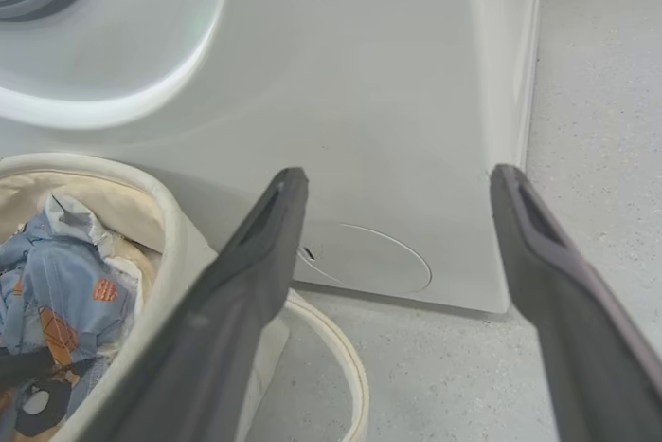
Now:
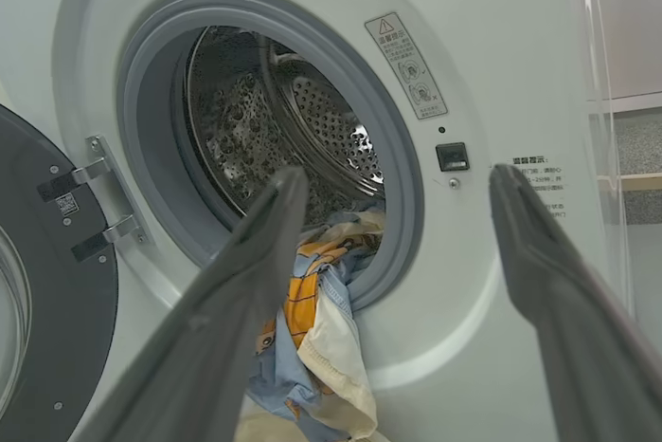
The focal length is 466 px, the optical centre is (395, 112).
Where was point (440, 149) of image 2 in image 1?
out of view
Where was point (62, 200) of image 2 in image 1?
out of view
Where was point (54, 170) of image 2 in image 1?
out of view
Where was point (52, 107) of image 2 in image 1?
out of view
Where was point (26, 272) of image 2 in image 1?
out of view
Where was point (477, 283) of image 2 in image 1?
out of view
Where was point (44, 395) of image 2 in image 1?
out of view
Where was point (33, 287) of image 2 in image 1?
out of view
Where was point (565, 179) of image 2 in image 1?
out of view
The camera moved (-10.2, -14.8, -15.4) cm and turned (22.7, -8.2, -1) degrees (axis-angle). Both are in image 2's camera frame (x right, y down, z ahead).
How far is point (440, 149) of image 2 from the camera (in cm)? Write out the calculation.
Match in image 1: out of view, so can't triangulate
Depth ≈ 33.7 cm
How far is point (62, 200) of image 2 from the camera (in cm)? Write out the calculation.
Match in image 1: out of view, so can't triangulate
Depth ≈ 46.4 cm
